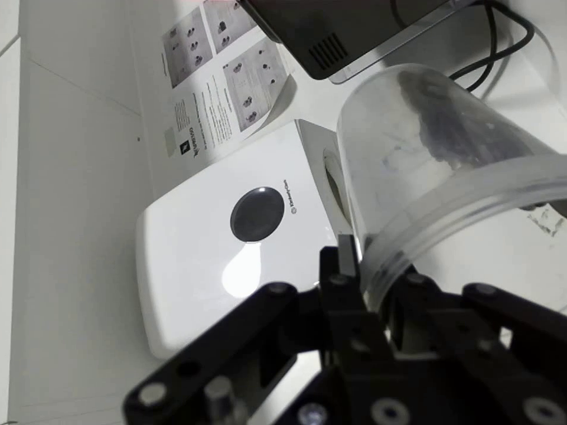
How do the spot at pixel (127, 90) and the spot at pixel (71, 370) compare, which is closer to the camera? the spot at pixel (71, 370)
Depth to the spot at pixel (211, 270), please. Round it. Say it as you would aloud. fifty-four centimetres
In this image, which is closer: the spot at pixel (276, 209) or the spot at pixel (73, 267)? the spot at pixel (276, 209)
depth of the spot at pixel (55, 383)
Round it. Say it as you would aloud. fifty centimetres
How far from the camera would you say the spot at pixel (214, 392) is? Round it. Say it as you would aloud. nine centimetres
